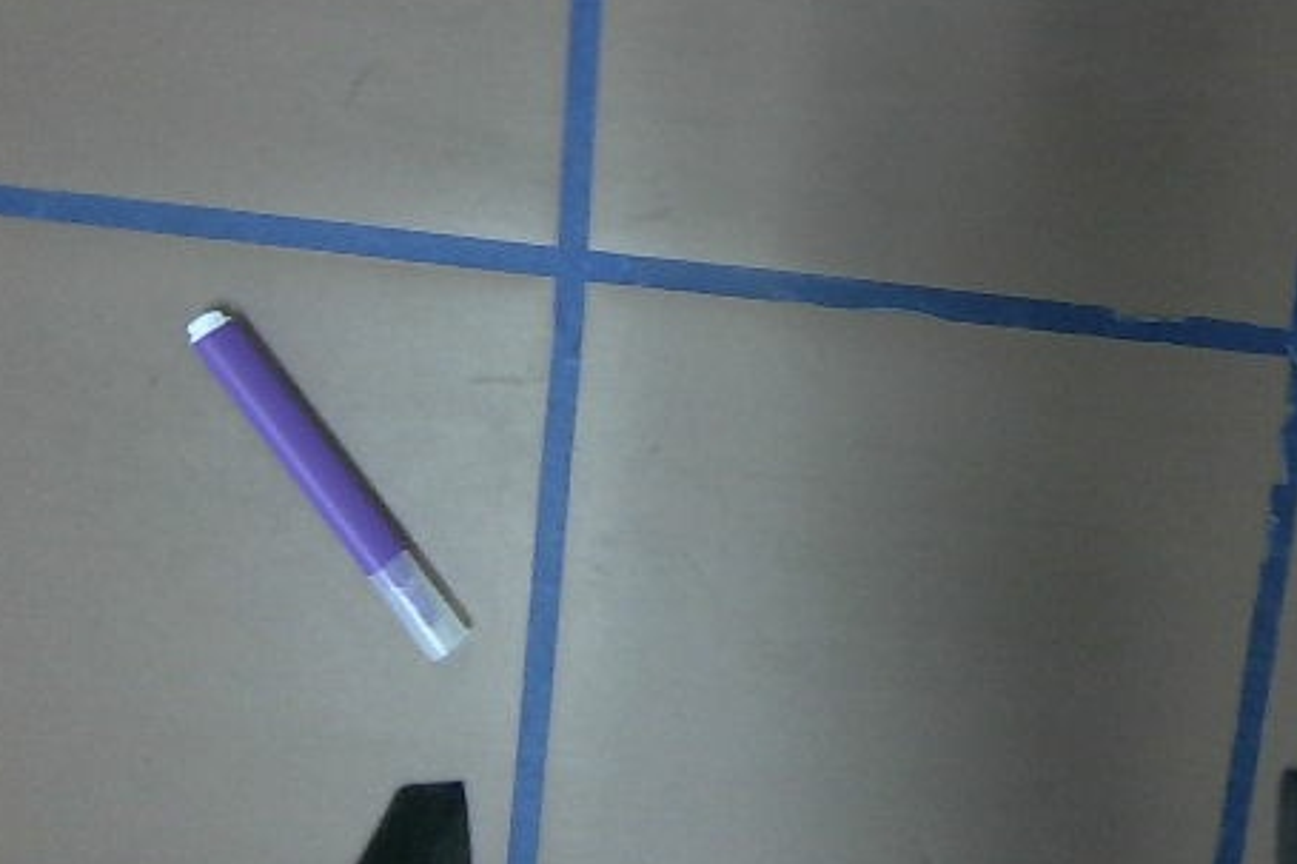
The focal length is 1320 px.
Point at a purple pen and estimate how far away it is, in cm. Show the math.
Pixel: (238, 360)
Opposite edges: (204, 314), (452, 646)
Apparent size = sqrt((452 - 204)^2 + (646 - 314)^2) = 414 px
Real size: about 13.4 cm
Distance from the camera = focal length * real size / apparent size = 1320 * 13.4 / 414 = 42.7 cm
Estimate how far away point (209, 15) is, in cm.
41.8
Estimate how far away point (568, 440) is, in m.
0.436
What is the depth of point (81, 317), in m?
0.430
